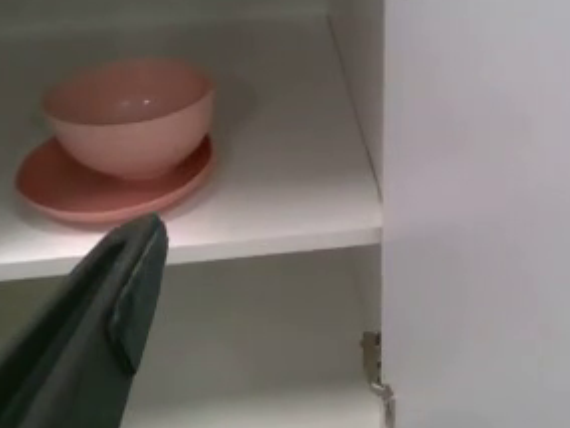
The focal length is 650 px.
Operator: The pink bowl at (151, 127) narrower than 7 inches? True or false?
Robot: True
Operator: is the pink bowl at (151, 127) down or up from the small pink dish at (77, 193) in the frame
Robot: up
